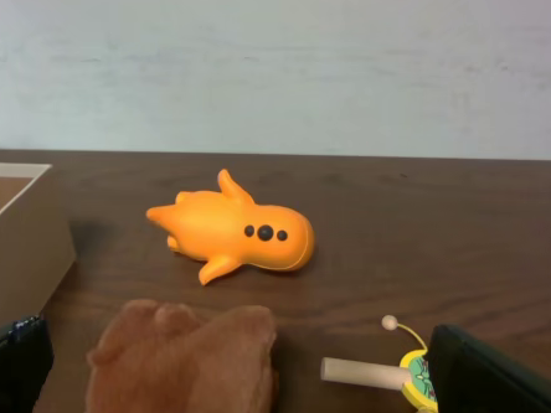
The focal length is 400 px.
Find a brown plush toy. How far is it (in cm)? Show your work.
Pixel: (183, 373)
Edges: (91, 364), (269, 364)
Size in pixels = 269 - 91 = 178 px
True size ≈ 9.9 cm
Depth = focal length · true size / size in pixels = 400 · 9.9 / 178 = 22.2 cm
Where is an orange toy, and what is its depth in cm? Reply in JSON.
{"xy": [227, 231], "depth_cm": 34.7}
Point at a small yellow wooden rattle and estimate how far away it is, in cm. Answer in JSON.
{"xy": [406, 378], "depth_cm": 26.5}
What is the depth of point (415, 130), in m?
0.59
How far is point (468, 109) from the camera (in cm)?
57.4
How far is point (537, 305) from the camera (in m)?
0.33
